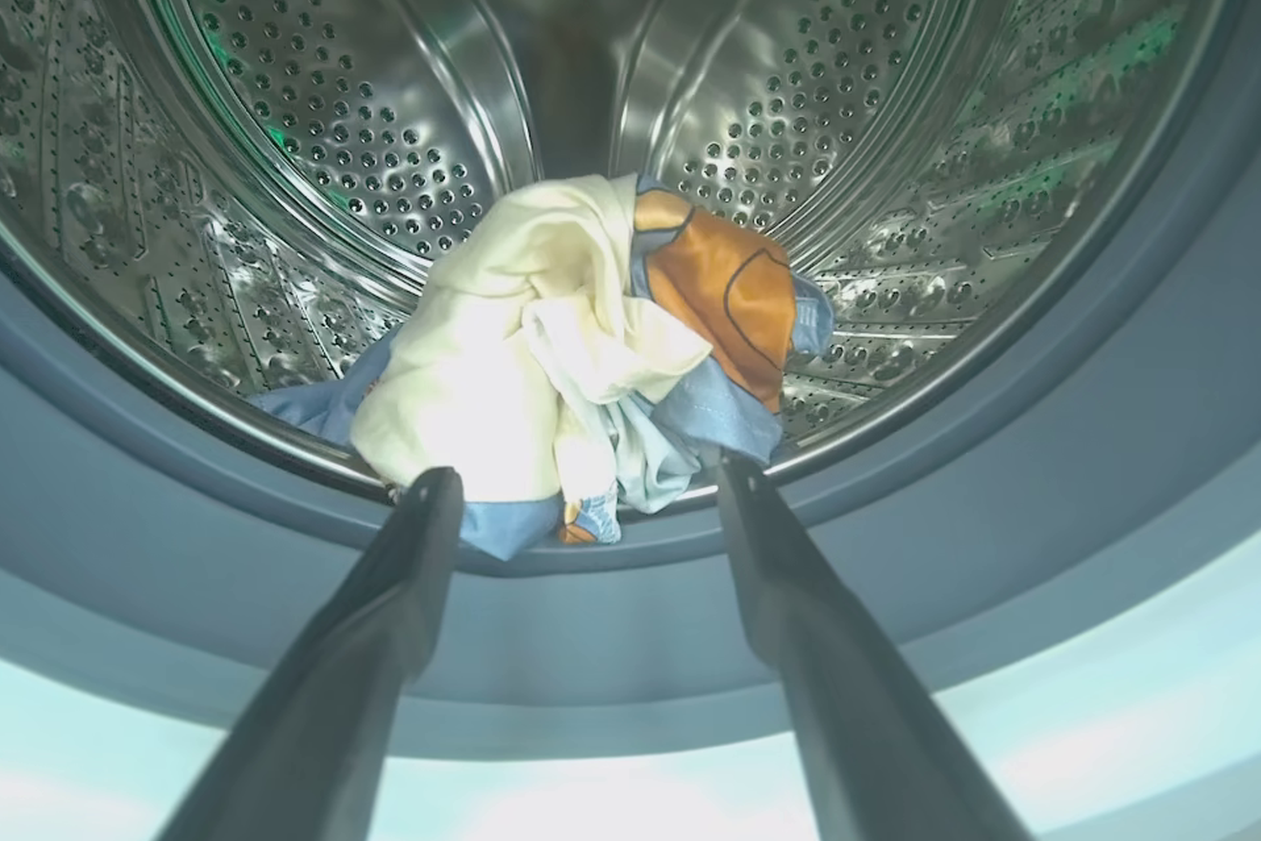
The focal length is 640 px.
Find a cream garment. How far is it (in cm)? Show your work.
Position in the image: (529, 331)
Endpoints: (430, 272), (612, 400)
Span in the image = sqrt((612 - 430)**2 + (400 - 272)**2) = 223 px
Actual span ~ 6.3 cm
Depth = focal length * actual span / span in the image = 640 * 6.3 / 223 = 18.1 cm
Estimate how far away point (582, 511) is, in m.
0.196
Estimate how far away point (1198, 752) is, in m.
0.162
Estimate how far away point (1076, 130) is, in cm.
30.2
